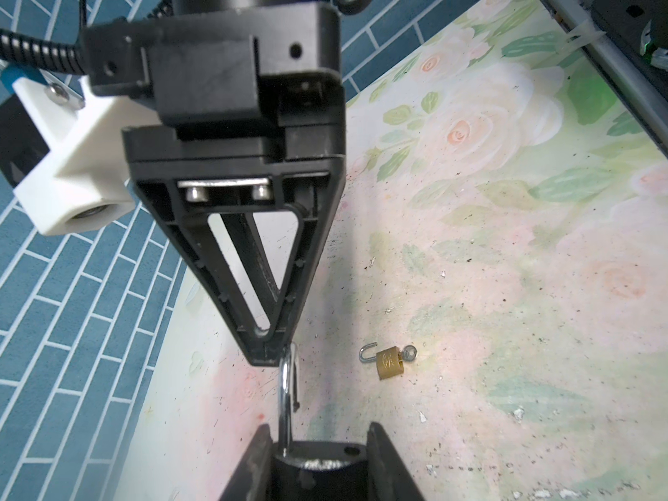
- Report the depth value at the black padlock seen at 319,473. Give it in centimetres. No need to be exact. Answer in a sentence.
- The black padlock seen at 319,473 appears at a camera distance of 8 cm.
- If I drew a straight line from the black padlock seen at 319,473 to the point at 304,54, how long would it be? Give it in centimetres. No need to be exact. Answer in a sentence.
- Between the black padlock seen at 319,473 and the point at 304,54, the distance is 10 cm.
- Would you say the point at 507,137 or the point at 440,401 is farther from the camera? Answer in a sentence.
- Of the pair the point at 507,137 and the point at 440,401, the one farther out is the point at 507,137.
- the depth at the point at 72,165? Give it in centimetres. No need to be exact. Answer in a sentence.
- From the viewpoint of this photo, the point at 72,165 is 11 cm away.
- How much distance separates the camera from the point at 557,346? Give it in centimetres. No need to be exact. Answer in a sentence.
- Seen from the camera, the point at 557,346 lies at a depth of 19 cm.
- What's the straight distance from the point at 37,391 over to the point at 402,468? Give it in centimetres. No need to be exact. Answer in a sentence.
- Taking depth into account, the point at 37,391 and the point at 402,468 are 61 cm apart.
